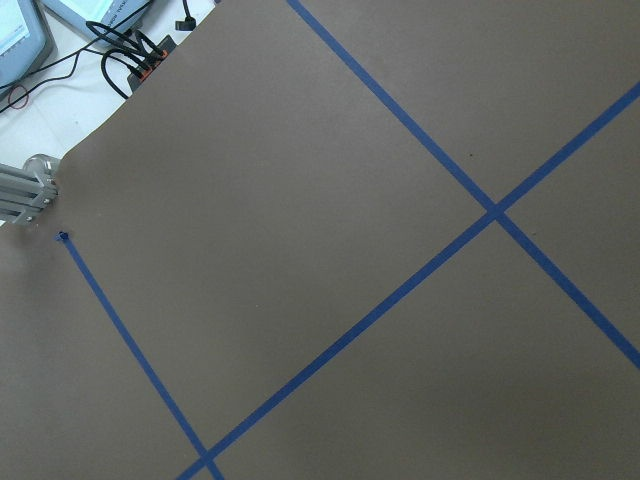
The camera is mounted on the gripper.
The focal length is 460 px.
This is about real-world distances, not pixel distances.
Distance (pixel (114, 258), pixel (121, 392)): 15.7 centimeters
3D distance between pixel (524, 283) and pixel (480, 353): 7.7 centimeters
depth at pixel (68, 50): 75.0 centimeters
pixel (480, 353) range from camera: 43.1 centimeters
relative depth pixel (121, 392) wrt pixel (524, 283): 10.7 centimeters
